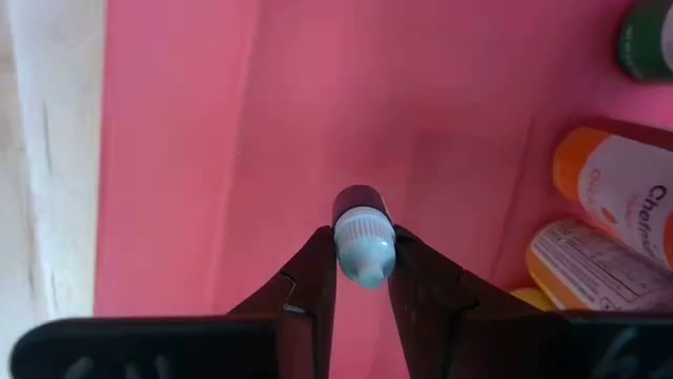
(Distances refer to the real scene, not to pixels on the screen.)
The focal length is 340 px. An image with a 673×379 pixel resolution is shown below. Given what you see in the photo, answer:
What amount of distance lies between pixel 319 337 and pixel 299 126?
0.095 m

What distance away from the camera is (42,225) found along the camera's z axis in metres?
0.171

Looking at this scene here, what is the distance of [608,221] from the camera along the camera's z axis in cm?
10.5

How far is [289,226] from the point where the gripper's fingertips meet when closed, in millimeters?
55

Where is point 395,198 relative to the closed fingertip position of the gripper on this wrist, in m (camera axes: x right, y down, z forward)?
(0.015, -0.014, 0.037)

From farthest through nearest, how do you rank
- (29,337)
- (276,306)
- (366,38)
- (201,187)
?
(201,187), (366,38), (276,306), (29,337)

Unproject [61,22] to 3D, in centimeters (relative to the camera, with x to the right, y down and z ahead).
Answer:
(-11.5, -6.9, 14.2)

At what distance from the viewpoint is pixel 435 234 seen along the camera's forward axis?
0.487ft

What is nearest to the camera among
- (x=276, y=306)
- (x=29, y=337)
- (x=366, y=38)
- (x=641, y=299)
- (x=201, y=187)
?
(x=29, y=337)

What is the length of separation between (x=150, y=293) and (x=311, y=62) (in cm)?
14.0

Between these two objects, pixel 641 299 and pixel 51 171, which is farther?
pixel 51 171

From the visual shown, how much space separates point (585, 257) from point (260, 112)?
0.131m

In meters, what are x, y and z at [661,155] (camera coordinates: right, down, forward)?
(0.085, -0.008, 0.087)

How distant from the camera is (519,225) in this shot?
5.64 inches

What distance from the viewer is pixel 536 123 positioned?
0.431 feet

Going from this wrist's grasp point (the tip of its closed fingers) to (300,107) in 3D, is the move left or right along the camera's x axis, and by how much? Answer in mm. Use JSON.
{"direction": "left", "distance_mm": 25}

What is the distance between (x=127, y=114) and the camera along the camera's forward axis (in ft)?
0.491

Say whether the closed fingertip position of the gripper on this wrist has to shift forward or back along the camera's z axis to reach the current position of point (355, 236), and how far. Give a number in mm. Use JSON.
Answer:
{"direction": "back", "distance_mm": 21}

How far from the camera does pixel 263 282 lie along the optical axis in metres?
0.165

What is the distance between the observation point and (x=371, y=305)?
0.161 metres

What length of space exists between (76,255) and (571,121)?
0.235 meters

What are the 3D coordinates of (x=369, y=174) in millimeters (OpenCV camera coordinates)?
(15, -6, 144)

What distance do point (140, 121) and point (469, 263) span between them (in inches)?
6.23

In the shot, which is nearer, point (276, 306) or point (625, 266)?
point (276, 306)

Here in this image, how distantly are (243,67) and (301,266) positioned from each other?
3.74 inches

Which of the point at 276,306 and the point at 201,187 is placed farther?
the point at 201,187

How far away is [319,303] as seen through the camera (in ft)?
0.207
